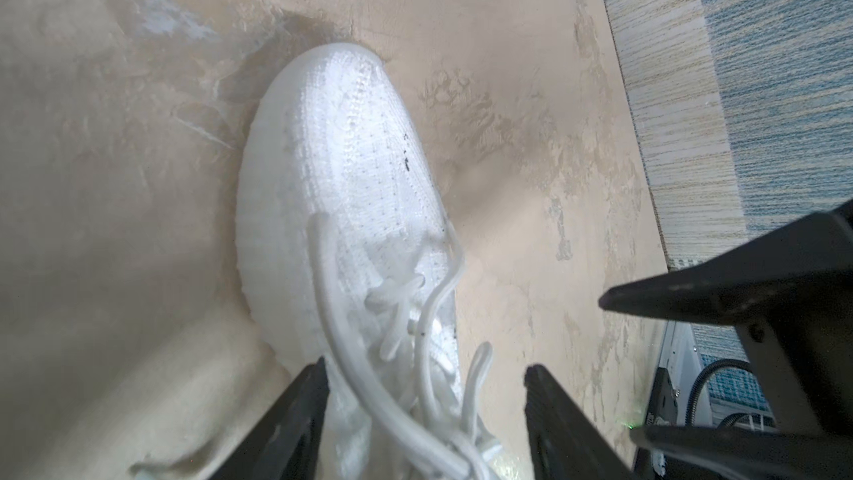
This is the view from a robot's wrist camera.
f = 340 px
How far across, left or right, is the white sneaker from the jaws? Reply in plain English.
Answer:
Looks like 2.4 centimeters left.
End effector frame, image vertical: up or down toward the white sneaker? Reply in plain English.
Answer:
Head up to aim at the white sneaker.
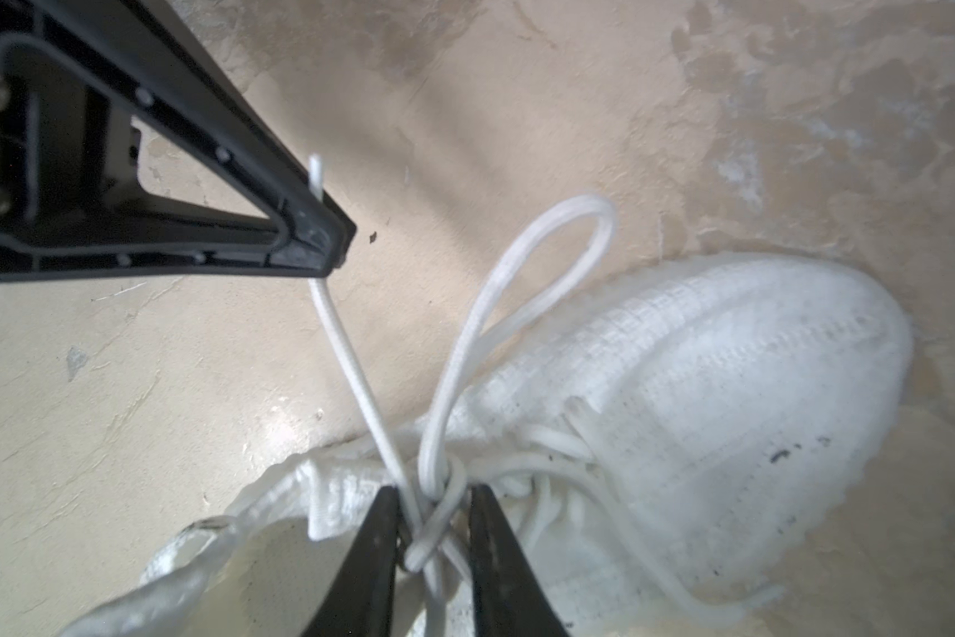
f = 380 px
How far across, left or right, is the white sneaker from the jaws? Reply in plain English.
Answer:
Looks like 8.4 centimeters right.
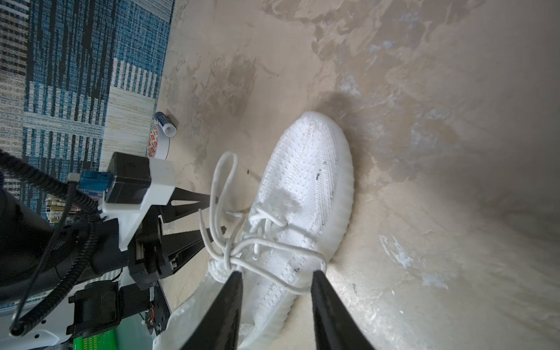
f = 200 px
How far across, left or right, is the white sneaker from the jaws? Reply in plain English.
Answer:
Looks like 2.0 centimeters right.
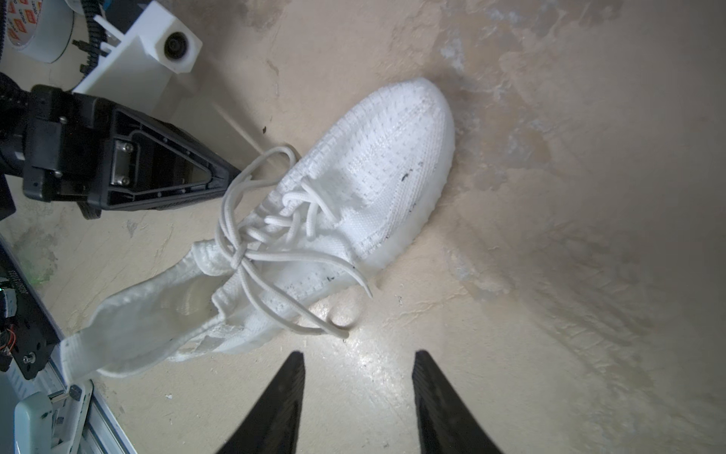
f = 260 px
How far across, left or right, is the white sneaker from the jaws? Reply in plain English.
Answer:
Looks like 4.4 centimeters left.
